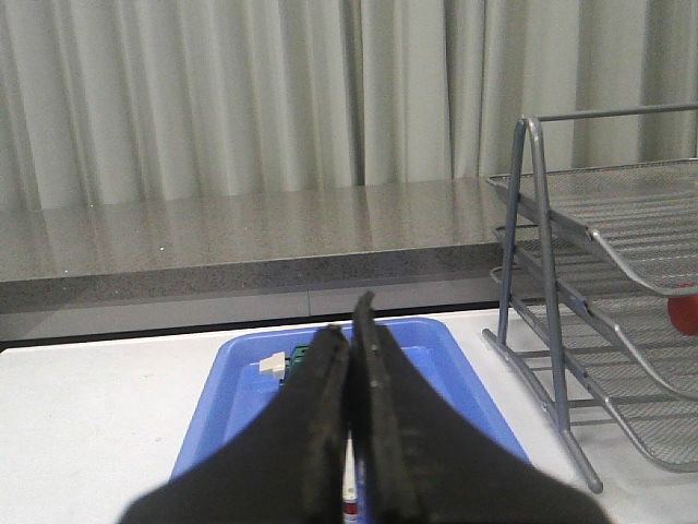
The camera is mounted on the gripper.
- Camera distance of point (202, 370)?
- 62.7 centimetres.
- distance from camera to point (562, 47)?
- 126.6 centimetres.
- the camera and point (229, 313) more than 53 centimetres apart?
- Yes.
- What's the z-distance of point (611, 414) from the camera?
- 38.0 centimetres.
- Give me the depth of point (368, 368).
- 9.6 centimetres.
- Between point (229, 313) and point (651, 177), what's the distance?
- 56.6 centimetres.
